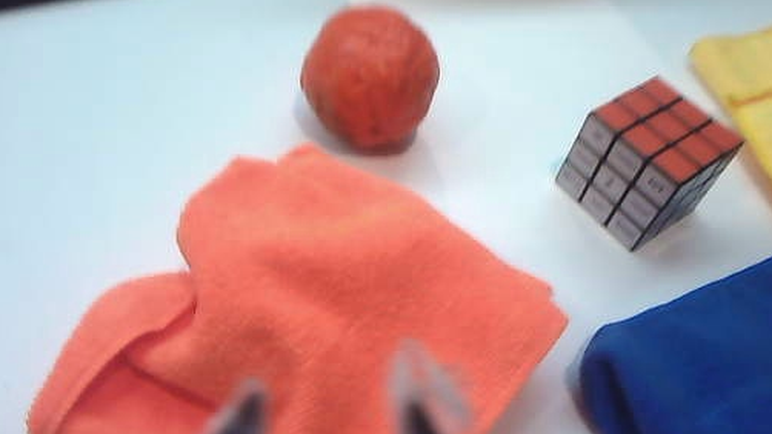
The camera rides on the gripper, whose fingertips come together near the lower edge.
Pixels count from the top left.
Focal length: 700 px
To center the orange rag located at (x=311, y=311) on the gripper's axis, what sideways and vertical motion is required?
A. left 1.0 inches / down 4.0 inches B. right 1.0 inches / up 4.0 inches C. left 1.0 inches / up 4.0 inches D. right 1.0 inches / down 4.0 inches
A. left 1.0 inches / down 4.0 inches
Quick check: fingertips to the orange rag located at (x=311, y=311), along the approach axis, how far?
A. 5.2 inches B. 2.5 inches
A. 5.2 inches
